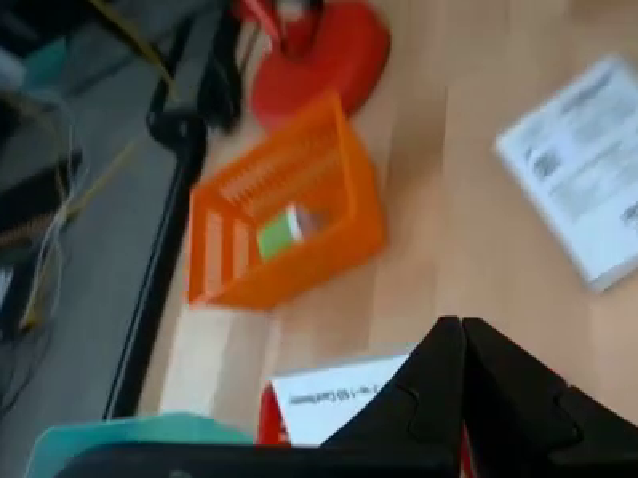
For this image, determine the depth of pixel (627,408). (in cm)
22
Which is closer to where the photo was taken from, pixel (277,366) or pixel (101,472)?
pixel (101,472)
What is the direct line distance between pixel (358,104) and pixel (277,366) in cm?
22
